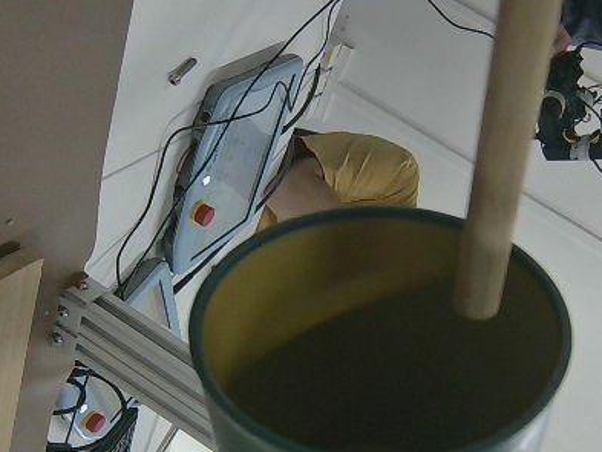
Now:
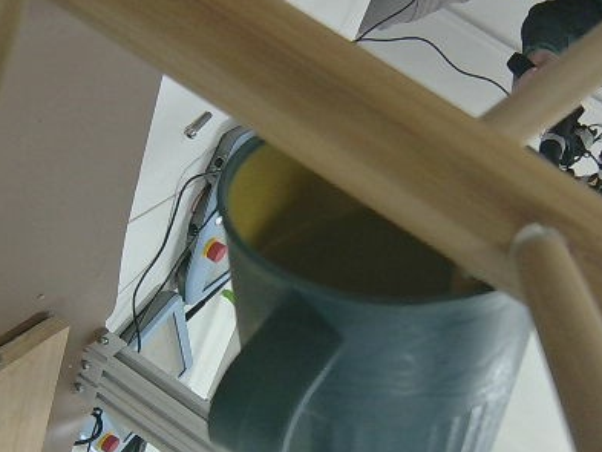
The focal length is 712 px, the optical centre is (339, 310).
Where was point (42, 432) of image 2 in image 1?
[16, 386]
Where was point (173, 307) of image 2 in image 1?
[160, 275]
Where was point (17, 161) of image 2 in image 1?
out of view
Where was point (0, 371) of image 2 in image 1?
out of view
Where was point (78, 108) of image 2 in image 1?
out of view
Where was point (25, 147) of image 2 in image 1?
out of view
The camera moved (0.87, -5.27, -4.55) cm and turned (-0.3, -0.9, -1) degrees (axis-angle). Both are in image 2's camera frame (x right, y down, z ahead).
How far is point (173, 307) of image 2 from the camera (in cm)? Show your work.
Match in image 1: (160, 275)
Lens distortion: small
With the camera's turn undone = (160, 275) rotated by (0.3, 0.9, 1) degrees = (172, 268)
Disparity in y = 268 - 307 = -39 px
Pixels from centre = 268 - 310 = -42 px
Depth = (focal length * move down - pixels from centre * move ahead) / disparity = (712 * (-5.27) - (-42) * (-4.55)) / (-39) = (-3752.24 - 191.1) / (-39) = -3943.34 / (-39) = 101.1 cm
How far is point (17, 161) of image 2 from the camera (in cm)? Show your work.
Match in image 1: out of view, so can't triangulate
Estimated depth: about 39.2 cm
